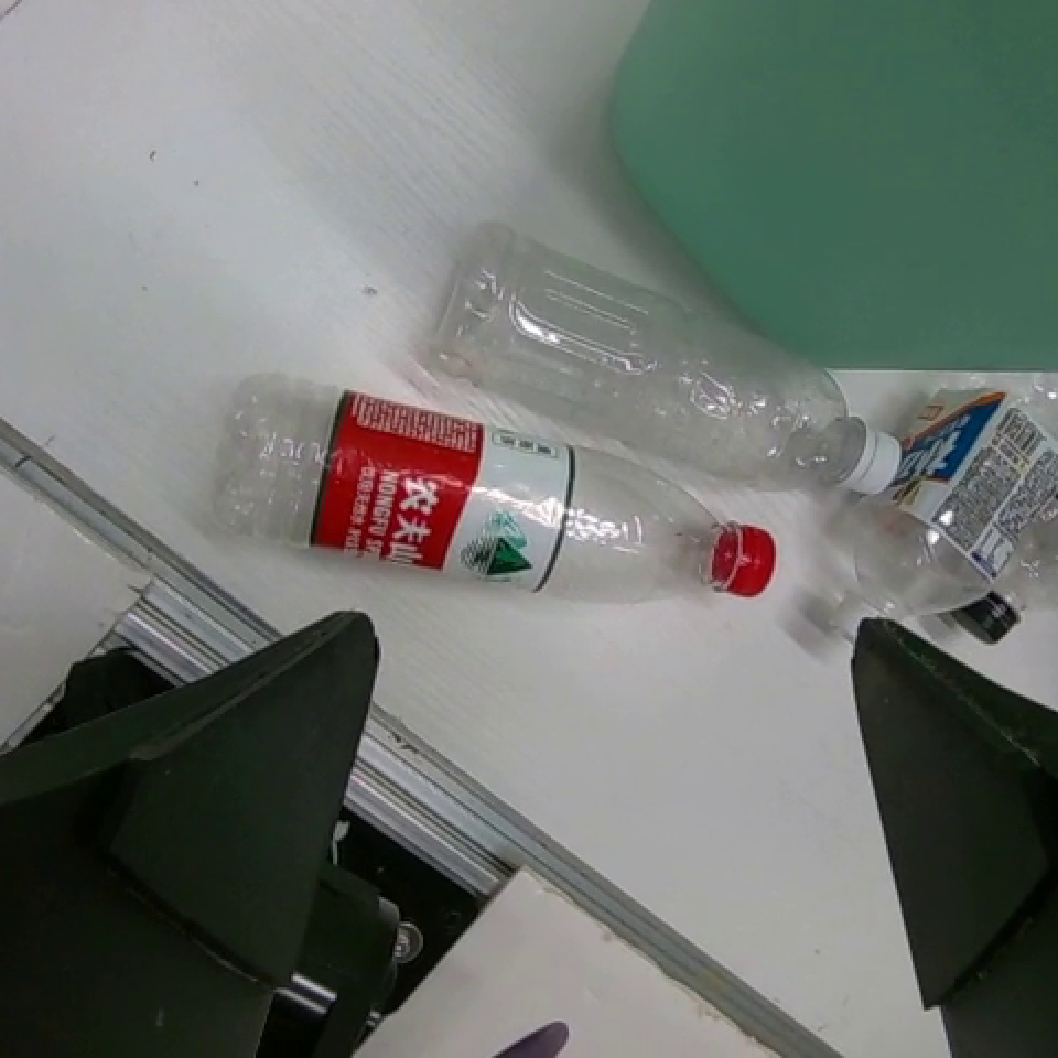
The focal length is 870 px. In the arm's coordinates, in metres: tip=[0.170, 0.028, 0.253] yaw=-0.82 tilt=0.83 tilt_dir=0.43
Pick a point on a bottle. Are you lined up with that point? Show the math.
Bottle: pixel (351, 472)
Going straight down, the gripper lands at: (470, 530)
Gap right in the image ≈ -0.042 m
Gap up in the image ≈ 0.023 m
Image right, in the arm's axes = (cos(yaw), sin(yaw)) = (cos(-0.82), sin(-0.82)) = (0.682, -0.731)
Image up, in the arm's axes = (-sin(yaw), cos(yaw)) = (0.731, 0.682)
Move = gap right × image right + gap up × image up = -0.042 × (0.682, -0.731) + 0.023 × (0.731, 0.682) = (-0.012, 0.046) m
Goal = tip + move = (0.170, 0.028) + (-0.012, 0.046) = (0.158, 0.074) m
Distance to move = √((-0.012)² + 0.046²) = 0.048 m
Lined up (within 0.02 m)? 0.048 ≥ 0.02, so no
